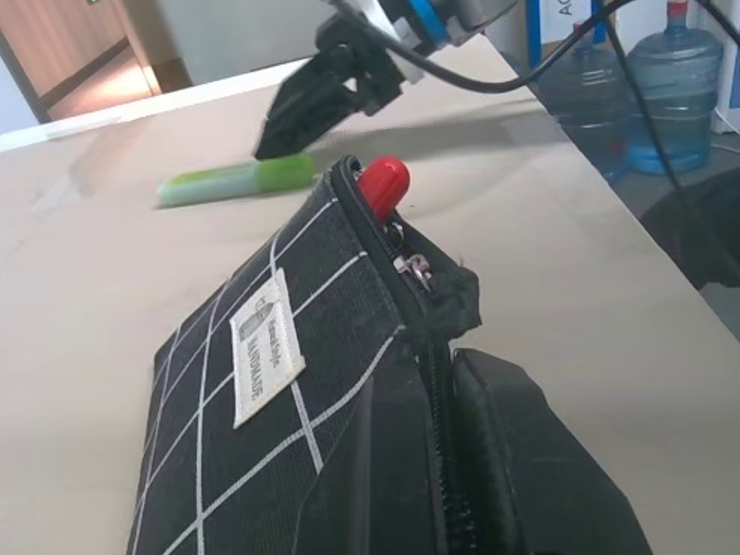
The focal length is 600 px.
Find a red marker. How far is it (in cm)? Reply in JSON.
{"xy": [383, 183], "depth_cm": 19.9}
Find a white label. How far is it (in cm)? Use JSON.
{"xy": [267, 359], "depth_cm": 16.4}
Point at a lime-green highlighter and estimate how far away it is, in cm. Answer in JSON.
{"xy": [284, 173], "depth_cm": 39.1}
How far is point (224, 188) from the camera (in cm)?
40.5
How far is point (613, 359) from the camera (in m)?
0.212
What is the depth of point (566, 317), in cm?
23.6
